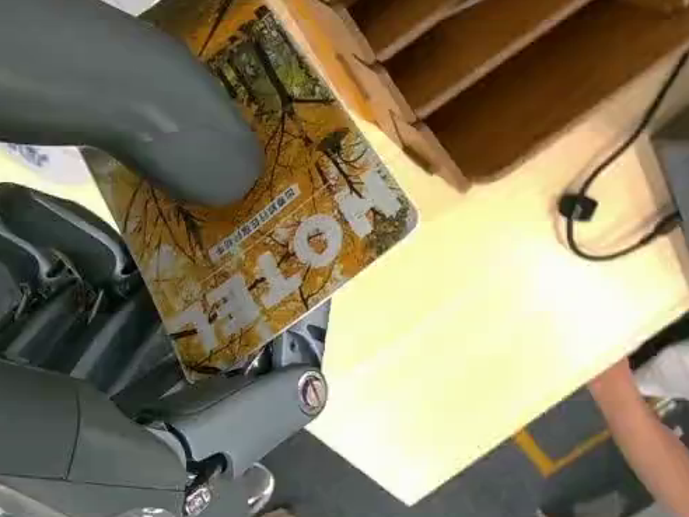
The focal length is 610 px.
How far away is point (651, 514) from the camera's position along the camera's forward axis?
283.4cm

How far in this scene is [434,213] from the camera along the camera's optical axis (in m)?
0.415

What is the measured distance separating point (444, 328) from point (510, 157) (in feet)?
0.887

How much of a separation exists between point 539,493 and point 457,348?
7.327ft

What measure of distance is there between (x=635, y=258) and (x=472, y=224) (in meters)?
0.172

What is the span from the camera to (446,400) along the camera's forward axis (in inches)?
21.19

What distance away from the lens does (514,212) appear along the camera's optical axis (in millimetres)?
443

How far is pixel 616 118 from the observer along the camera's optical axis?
43.1 centimetres

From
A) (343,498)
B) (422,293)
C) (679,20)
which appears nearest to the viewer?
(679,20)

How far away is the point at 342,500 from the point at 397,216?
80.31 inches

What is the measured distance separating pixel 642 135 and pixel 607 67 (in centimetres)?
23.5

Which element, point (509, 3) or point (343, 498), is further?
point (343, 498)

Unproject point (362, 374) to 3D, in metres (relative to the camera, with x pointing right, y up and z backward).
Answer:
(0.012, -0.091, -0.478)

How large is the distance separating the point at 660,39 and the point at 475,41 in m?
0.063

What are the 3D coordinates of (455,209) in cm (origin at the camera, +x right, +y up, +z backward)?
(7.2, 3.2, -42.0)

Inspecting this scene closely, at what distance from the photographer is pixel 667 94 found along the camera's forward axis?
0.438 m

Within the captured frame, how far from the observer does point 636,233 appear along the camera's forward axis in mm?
508

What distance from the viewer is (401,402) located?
51.6cm

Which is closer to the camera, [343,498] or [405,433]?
[405,433]

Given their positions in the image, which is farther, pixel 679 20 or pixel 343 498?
pixel 343 498

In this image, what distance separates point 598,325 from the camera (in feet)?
1.835

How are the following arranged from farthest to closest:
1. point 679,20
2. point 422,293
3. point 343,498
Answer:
point 343,498, point 422,293, point 679,20

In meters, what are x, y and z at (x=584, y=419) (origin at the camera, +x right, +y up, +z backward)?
(0.839, -0.575, -2.281)
